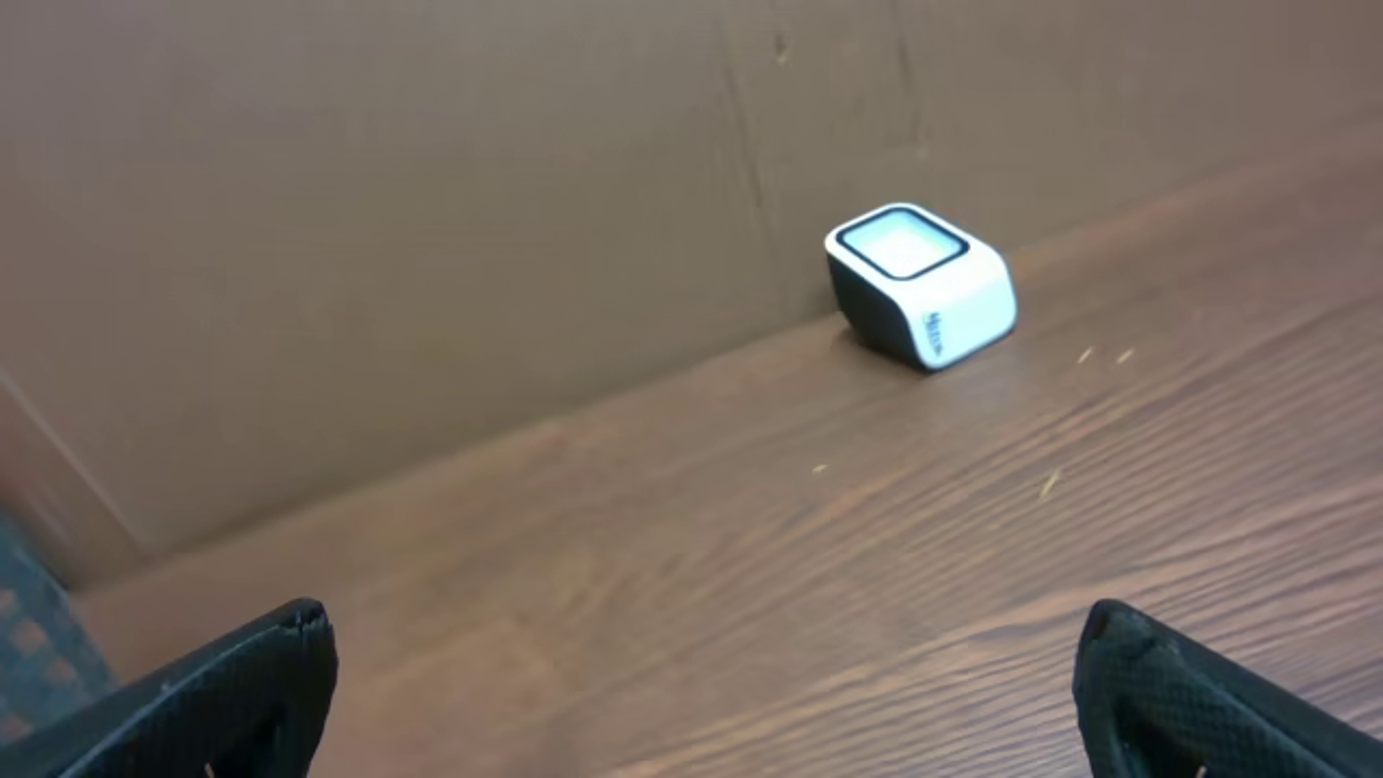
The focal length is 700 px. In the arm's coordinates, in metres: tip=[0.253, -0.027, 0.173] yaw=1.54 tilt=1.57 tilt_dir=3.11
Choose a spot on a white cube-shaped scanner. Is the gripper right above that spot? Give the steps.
White cube-shaped scanner: at (919, 279)
Where the gripper would land: below the image
Gap right in the image ≈ 0.132 m
Gap up in the image ≈ 0.404 m
Image right, in the arm's axes = (cos(yaw), sin(yaw)) = (cos(1.54), sin(1.54)) = (0.031, 1.000)
Image up, in the arm's axes = (-sin(yaw), cos(yaw)) = (-1.000, 0.031)
Move = gap right × image right + gap up × image up = 0.132 × (0.031, 1.000) + 0.404 × (-1.000, 0.031) = (-0.400, 0.145) m
Target = tip + move = (0.253, -0.027) + (-0.400, 0.145) = (-0.147, 0.118) m
Length of the move = √((-0.400)² + 0.145²) = 0.425 m
Lined up (within 0.02 m)? 0.425 ≥ 0.02, so no
